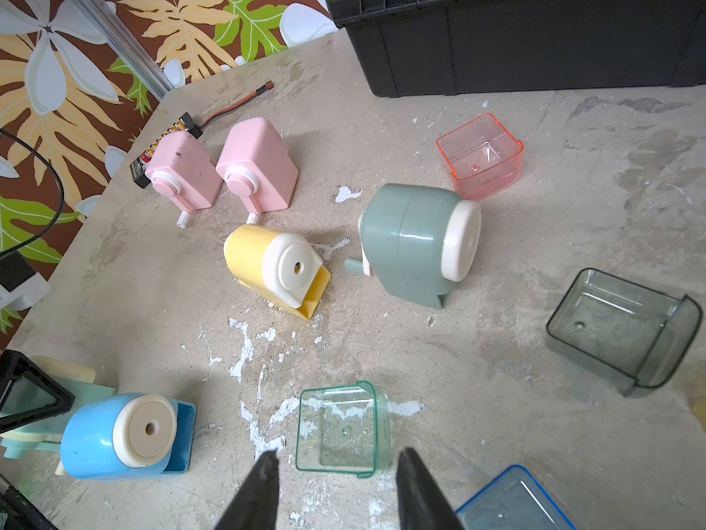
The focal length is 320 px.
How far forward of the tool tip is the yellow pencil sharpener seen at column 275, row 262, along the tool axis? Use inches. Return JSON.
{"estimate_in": 6.1}
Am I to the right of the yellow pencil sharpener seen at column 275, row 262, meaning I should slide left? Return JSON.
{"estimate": true}
